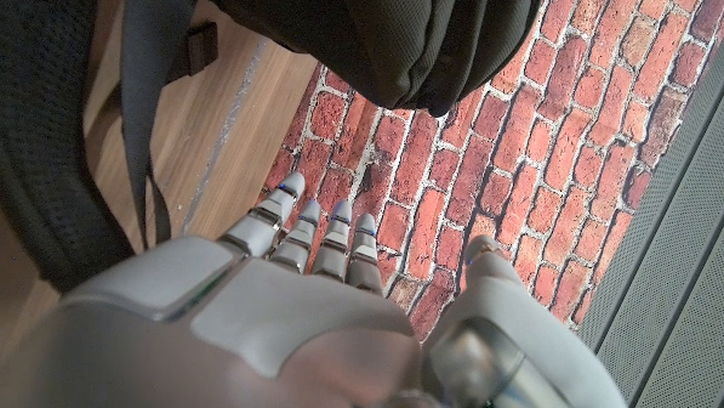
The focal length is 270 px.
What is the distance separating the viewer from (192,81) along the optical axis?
0.21 metres

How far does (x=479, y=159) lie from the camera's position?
23.83 inches

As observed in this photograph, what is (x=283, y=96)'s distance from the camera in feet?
1.42

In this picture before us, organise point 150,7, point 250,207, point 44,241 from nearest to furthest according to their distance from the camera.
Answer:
point 44,241 → point 150,7 → point 250,207

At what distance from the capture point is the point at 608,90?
0.63m

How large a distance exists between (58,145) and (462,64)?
19.1 cm

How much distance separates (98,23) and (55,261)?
0.10 m

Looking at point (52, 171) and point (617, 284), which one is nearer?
point (52, 171)

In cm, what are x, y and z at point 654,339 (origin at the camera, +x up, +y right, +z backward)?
(-50.2, 117.1, -106.4)

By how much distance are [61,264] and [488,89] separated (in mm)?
683

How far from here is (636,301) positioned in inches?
46.31

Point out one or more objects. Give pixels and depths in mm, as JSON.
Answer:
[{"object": "black shoulder strap", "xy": [141, 117], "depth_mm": 125}]

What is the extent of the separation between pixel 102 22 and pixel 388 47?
5.30 inches

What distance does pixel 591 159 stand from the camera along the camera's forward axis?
0.64m

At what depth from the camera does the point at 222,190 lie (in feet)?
1.19

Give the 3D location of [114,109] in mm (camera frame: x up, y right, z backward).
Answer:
(49, -141, -156)

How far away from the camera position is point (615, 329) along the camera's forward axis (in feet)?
3.94

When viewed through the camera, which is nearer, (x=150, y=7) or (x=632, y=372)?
(x=150, y=7)
